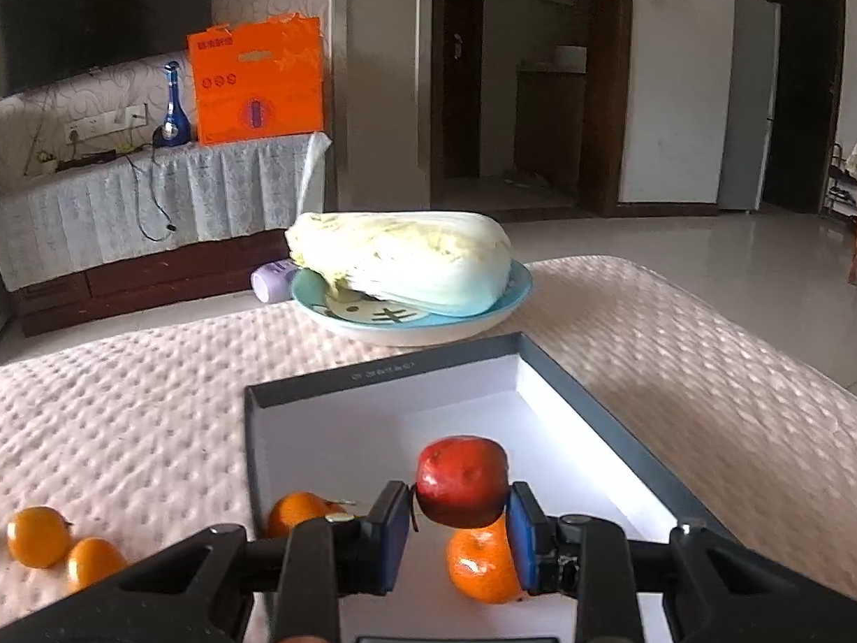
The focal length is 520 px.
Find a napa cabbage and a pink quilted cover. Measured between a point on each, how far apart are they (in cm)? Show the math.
Napa cabbage: at (400, 252), depth: about 39.8 cm
Pink quilted cover: at (110, 423), depth: about 30.3 cm
Gap in the image plane: about 23.5 cm
Depth gap = 39.8 - 30.3 = 9.5 cm
Straight-line distance = sqrt(gap in the image plane^2 + depth gap^2) = sqrt(23.5^2 + 9.5^2) = 25.3 cm
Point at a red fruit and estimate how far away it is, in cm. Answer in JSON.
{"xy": [462, 479], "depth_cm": 14.2}
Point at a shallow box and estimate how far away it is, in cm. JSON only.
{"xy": [383, 381], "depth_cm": 30.4}
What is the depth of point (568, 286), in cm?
50.9
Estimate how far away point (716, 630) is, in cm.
5.9
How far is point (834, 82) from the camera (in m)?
2.731
